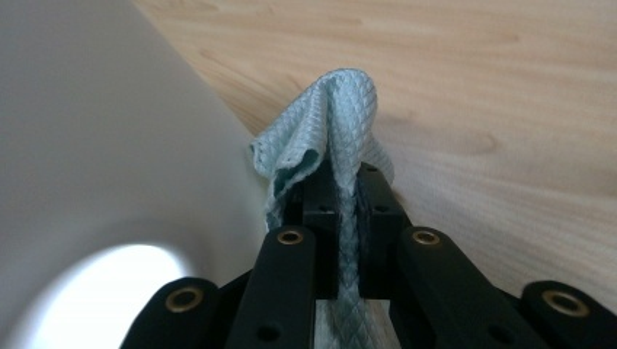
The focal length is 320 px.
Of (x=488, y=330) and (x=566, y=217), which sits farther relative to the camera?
(x=566, y=217)

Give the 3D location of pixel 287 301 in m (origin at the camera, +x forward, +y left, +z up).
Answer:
(0.054, 0.004, -0.022)

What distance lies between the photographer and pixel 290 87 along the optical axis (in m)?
0.216

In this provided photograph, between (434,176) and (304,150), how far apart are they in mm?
79

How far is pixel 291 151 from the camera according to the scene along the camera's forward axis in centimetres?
9.6

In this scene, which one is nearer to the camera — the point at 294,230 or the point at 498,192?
the point at 294,230

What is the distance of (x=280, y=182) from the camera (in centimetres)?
9.6

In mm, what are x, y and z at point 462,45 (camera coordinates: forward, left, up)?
(174, -85, 71)

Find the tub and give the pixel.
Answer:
(93, 306)

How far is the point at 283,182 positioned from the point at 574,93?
0.448 feet

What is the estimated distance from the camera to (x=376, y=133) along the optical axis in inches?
6.72

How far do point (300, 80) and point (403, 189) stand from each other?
0.359 feet

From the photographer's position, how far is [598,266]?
0.108m

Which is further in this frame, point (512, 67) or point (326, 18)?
point (326, 18)

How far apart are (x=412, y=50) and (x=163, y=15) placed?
1.046 ft

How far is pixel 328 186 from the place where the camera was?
0.296 feet

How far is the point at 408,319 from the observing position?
0.068 m

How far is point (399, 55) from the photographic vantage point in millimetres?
190
